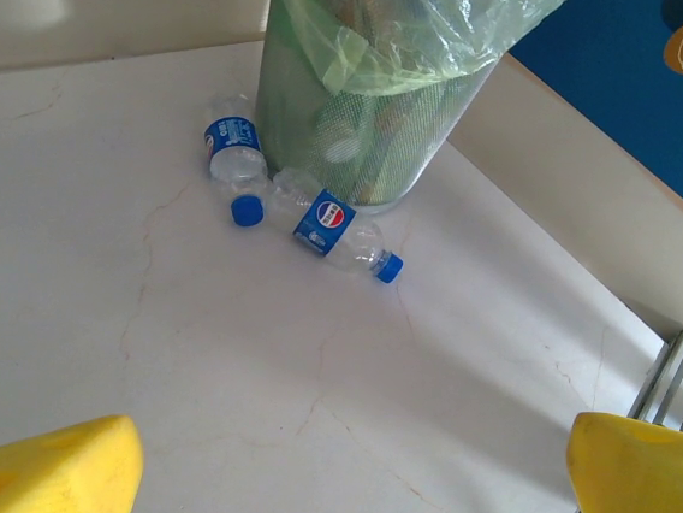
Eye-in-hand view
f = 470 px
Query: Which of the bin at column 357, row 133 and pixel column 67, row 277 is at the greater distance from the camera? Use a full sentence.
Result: Between the bin at column 357, row 133 and pixel column 67, row 277, the one lying at greater depth is the bin at column 357, row 133.
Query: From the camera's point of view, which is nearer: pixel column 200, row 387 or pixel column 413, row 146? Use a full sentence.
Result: Comparing pixel column 200, row 387 and pixel column 413, row 146, the smaller distance from the camera belongs to pixel column 200, row 387.
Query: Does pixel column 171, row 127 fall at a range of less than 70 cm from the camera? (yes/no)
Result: yes
